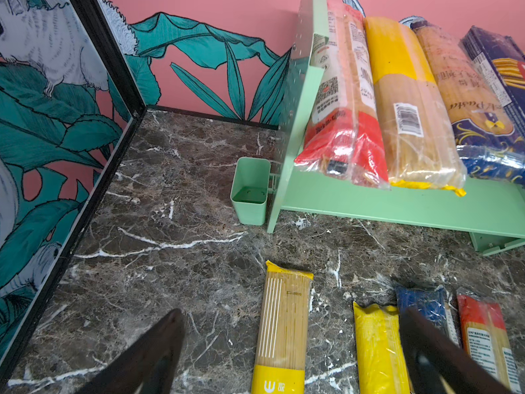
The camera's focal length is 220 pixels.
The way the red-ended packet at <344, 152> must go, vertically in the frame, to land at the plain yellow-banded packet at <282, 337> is down.
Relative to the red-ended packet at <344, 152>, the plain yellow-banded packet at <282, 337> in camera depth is farther.
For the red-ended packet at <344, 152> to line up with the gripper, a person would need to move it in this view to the left.
